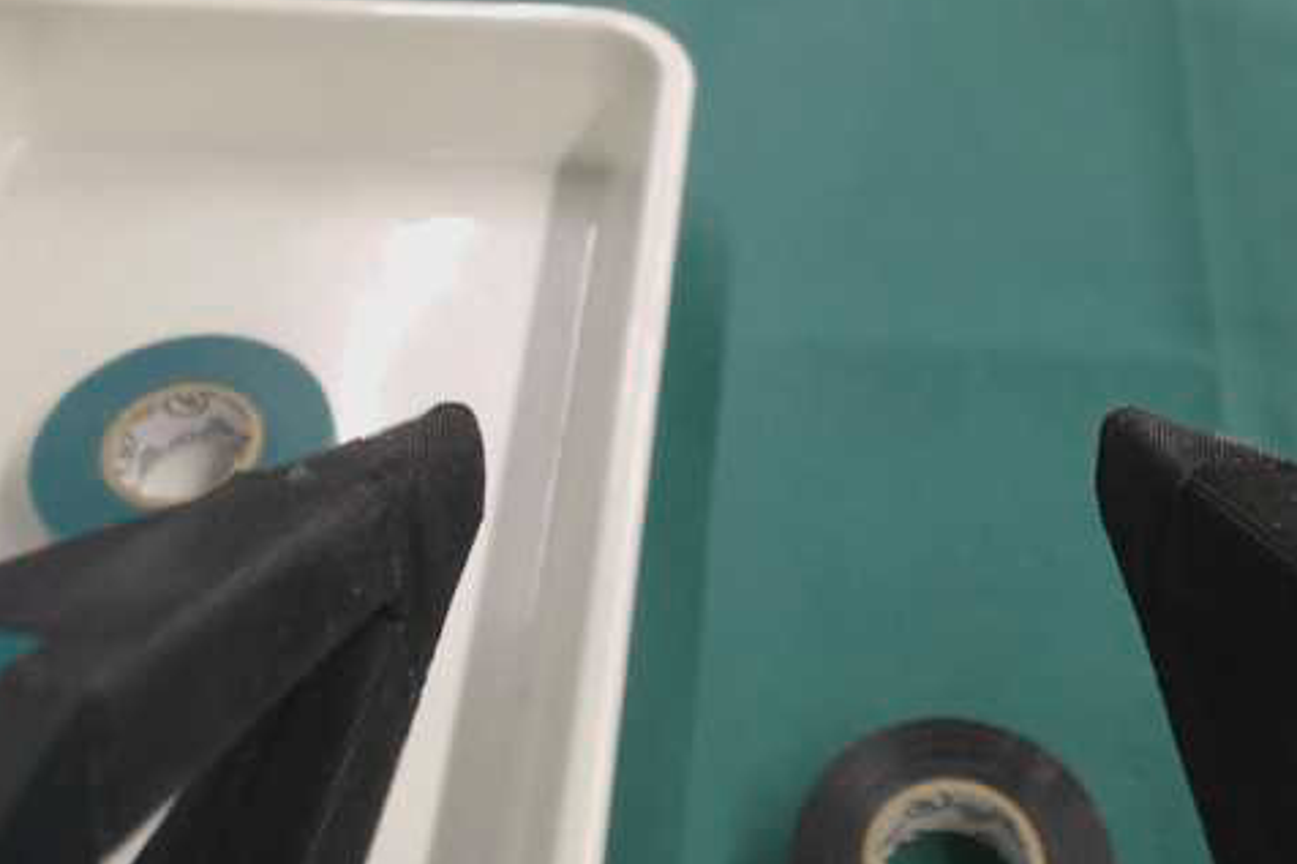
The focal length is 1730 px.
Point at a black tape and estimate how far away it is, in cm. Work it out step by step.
Location: (930, 775)
Opposite edges: (794, 842), (1107, 842)
Size in pixels = 1107 - 794 = 313 px
Real size ~ 6.6 cm
Distance from the camera = focal length * real size / size in pixels = 1730 * 6.6 / 313 = 36.5 cm
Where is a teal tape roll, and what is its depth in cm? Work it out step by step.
Location: (186, 412)
Opposite edges: (29, 476), (306, 369)
Size in pixels = sqrt((306 - 29)**2 + (476 - 369)**2) = 297 px
Real size ~ 6.9 cm
Distance from the camera = focal length * real size / size in pixels = 1730 * 6.9 / 297 = 40.2 cm
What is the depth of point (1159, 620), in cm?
14.8
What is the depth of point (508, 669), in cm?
40.6
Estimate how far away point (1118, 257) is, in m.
0.500
